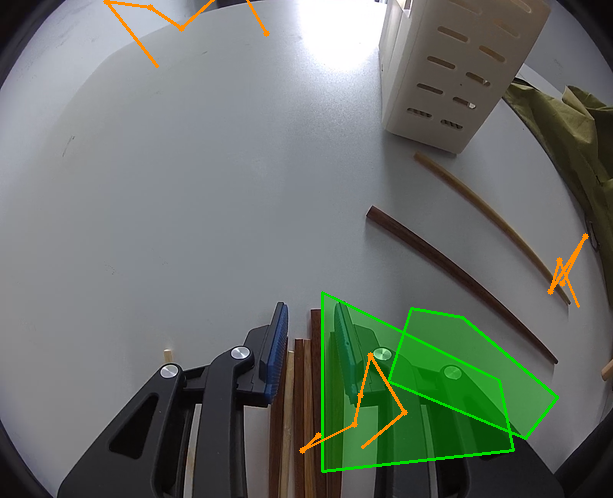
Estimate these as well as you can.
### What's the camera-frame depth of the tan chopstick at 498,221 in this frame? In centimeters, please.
15.0cm.

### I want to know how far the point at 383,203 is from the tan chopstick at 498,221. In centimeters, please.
10.8cm.

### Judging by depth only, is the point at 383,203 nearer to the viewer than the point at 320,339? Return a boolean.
False

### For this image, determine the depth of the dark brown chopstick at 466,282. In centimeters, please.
13.6cm.

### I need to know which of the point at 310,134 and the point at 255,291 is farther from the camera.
The point at 310,134.

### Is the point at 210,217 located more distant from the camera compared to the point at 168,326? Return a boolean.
True

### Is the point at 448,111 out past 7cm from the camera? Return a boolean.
True

